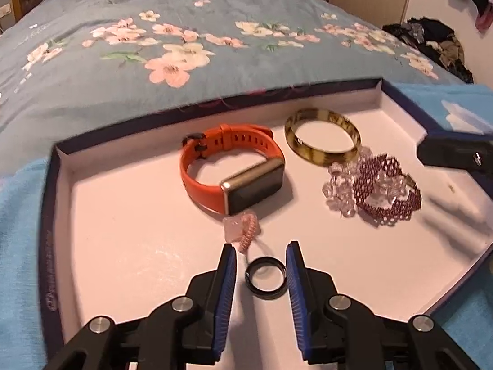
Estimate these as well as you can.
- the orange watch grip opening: 0.064 metres
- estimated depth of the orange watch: 0.148 metres
